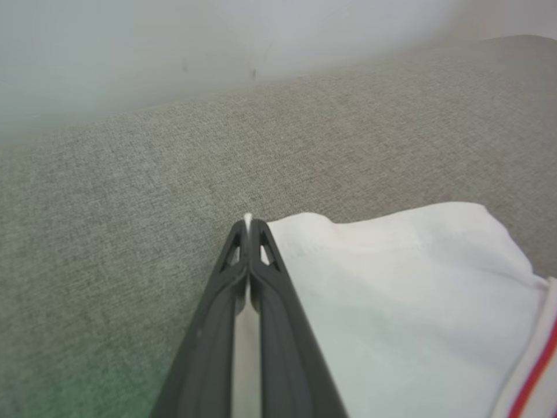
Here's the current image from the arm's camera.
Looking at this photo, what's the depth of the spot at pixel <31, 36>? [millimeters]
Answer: Estimated at 178 millimetres.
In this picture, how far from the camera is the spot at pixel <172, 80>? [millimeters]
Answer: 281 millimetres, roughly.
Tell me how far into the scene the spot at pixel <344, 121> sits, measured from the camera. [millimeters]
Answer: I'd estimate 178 millimetres.
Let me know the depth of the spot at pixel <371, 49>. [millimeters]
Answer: 434 millimetres or so.
